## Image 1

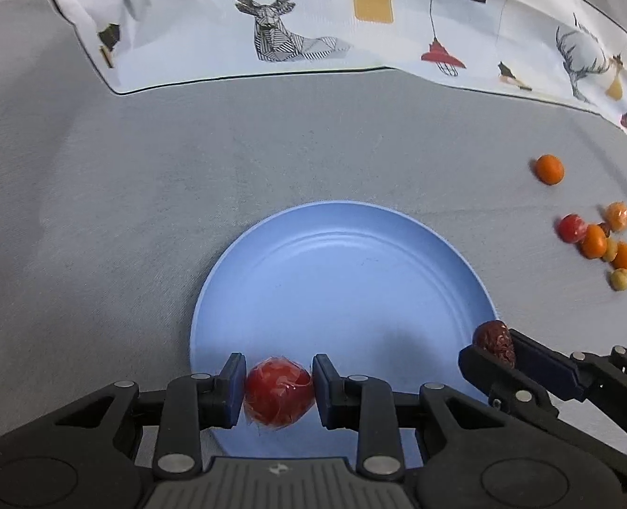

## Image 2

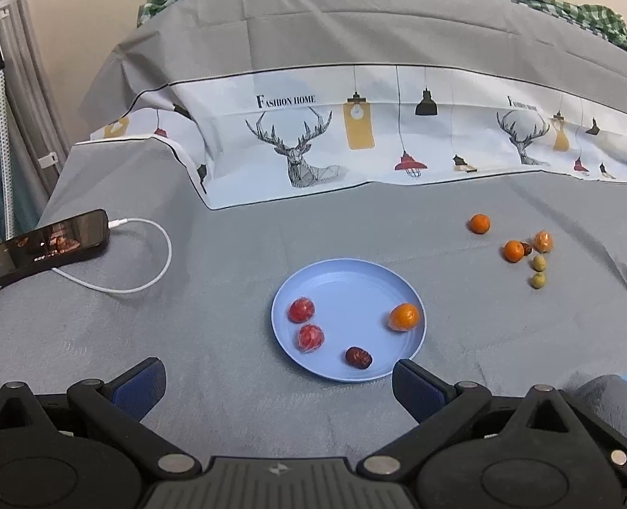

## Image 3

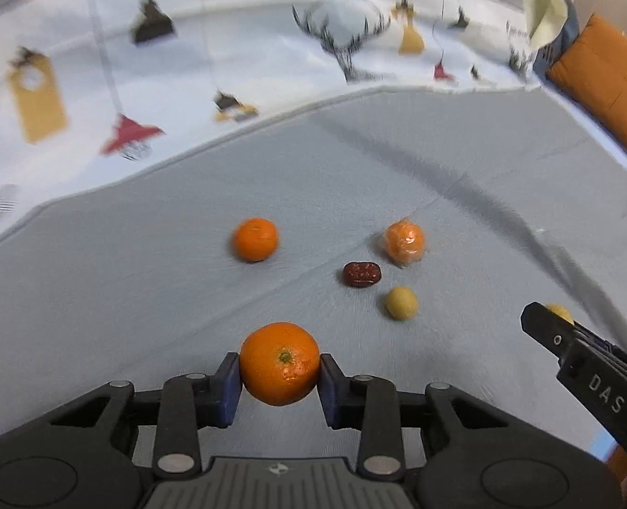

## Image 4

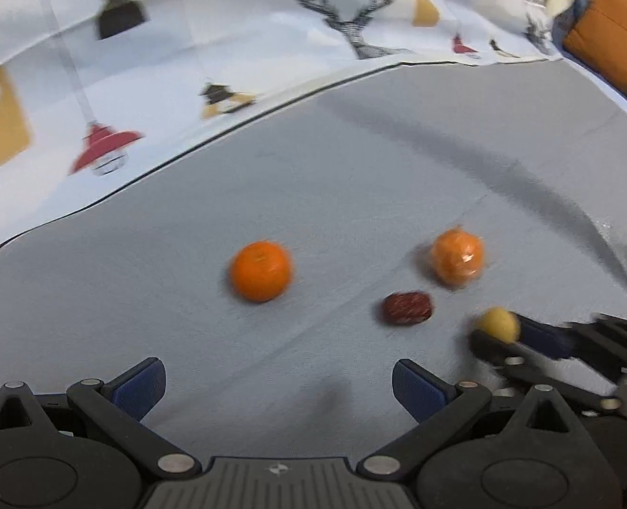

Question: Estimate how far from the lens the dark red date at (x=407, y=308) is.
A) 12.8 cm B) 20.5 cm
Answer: B

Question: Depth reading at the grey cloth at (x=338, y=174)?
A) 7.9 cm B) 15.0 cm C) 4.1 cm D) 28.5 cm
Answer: D

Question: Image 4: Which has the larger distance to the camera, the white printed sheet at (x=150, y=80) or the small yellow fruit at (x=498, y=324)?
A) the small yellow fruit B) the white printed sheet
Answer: B

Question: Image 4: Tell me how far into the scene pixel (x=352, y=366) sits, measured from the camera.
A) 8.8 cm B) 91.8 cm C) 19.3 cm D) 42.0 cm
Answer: C

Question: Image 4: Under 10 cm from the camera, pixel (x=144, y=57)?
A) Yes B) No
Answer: B

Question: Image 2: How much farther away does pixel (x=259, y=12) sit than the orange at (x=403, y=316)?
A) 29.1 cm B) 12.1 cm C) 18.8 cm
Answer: C

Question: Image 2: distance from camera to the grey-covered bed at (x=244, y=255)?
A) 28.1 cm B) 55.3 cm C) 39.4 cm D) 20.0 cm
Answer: B

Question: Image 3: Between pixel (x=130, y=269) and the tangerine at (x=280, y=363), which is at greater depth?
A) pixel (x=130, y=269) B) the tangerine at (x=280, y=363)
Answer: A

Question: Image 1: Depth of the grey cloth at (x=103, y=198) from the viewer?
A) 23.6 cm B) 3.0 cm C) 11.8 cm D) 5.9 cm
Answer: A

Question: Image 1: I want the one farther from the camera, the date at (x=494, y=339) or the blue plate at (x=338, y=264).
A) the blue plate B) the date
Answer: A

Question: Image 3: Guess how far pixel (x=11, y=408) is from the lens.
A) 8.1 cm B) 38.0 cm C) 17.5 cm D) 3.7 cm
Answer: C

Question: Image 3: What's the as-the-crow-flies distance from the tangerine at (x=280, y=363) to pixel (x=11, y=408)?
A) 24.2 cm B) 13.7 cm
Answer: A

